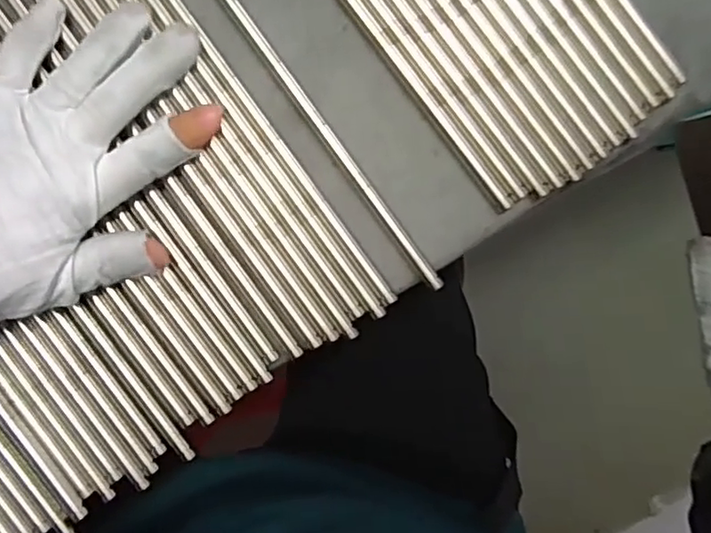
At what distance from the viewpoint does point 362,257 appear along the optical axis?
0.279 meters

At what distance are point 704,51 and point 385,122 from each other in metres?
0.144

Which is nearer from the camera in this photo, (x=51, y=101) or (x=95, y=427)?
(x=51, y=101)

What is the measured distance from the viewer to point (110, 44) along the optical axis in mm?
250

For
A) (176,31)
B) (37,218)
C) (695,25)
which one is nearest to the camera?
(37,218)

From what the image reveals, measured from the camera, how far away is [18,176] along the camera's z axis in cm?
22.9

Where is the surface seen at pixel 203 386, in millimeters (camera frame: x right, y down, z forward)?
(-71, 56, 273)

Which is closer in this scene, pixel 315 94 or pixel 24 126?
pixel 24 126

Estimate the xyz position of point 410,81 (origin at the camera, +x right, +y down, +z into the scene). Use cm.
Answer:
(2.3, -8.3, 27.8)

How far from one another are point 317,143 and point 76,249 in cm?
11.7

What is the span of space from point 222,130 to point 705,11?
0.724ft

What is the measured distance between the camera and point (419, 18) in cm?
27.5

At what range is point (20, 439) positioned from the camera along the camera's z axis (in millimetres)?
262

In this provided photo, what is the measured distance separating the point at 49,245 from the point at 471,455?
32.9cm

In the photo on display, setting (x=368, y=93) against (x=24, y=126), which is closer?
(x=24, y=126)

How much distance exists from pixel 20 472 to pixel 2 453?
0.040ft

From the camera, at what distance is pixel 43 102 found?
0.791 feet

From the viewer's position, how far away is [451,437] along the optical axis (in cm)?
44.1

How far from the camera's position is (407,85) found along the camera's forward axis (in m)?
0.280

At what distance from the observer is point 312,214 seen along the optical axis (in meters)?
0.275

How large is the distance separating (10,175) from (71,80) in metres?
0.051

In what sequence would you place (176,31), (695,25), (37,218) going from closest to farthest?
(37,218) < (176,31) < (695,25)

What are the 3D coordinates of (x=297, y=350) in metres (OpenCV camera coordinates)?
(-0.028, 0.038, 0.277)
